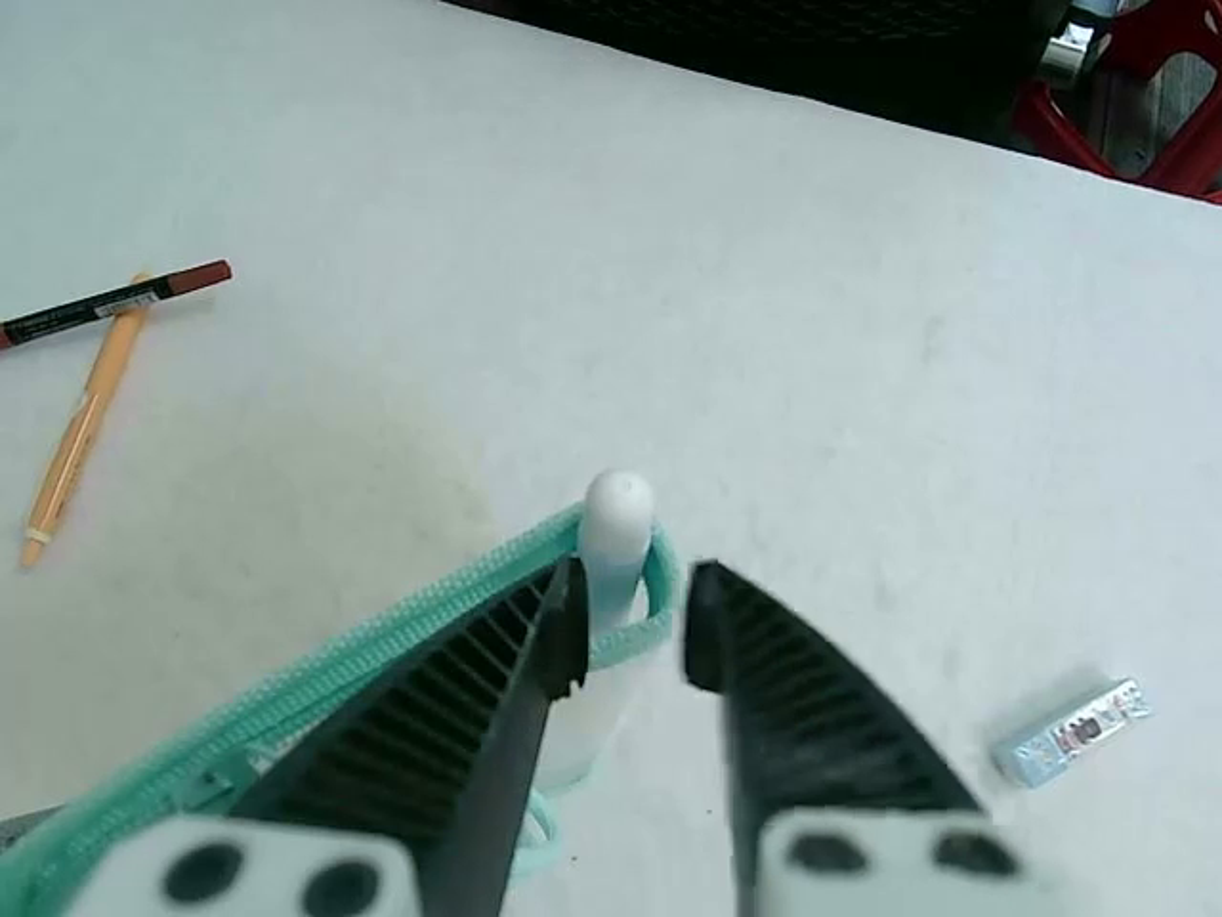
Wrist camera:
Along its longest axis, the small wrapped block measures 7 cm.
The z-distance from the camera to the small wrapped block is 34 cm.
